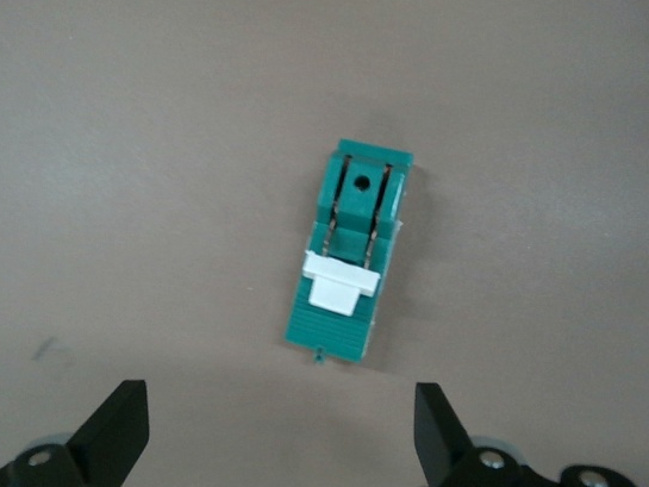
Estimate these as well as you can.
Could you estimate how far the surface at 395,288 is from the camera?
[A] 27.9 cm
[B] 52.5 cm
[A] 27.9 cm
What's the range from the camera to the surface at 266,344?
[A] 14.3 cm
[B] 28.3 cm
[B] 28.3 cm
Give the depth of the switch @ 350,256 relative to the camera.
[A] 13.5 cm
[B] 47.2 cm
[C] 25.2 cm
[C] 25.2 cm
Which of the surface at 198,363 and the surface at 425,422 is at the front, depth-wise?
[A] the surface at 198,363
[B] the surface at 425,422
[B] the surface at 425,422
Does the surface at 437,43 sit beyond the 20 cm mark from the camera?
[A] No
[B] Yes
[B] Yes
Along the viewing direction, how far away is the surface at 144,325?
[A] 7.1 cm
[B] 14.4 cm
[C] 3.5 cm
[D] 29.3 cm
[D] 29.3 cm
